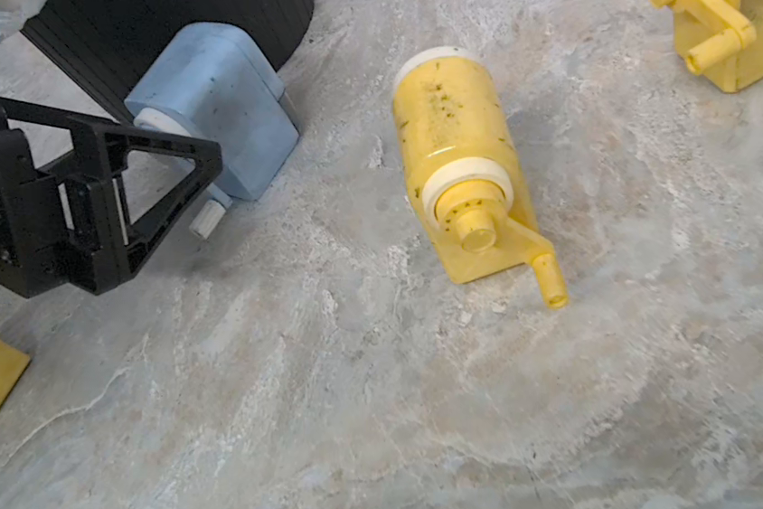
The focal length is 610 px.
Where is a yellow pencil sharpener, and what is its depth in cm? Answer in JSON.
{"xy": [467, 193], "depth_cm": 22.6}
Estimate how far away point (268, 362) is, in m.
0.301
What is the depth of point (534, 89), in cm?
35.6
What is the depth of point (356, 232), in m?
0.333
